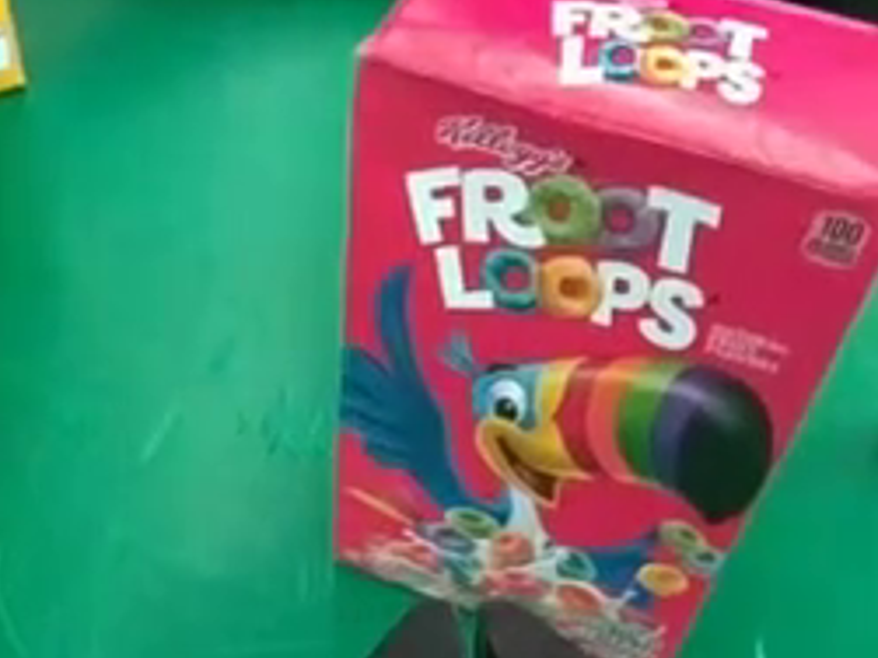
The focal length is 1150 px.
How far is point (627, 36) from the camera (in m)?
0.148
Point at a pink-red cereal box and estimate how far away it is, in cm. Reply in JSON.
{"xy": [641, 145], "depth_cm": 14.0}
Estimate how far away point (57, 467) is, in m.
0.252
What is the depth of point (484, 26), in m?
0.148
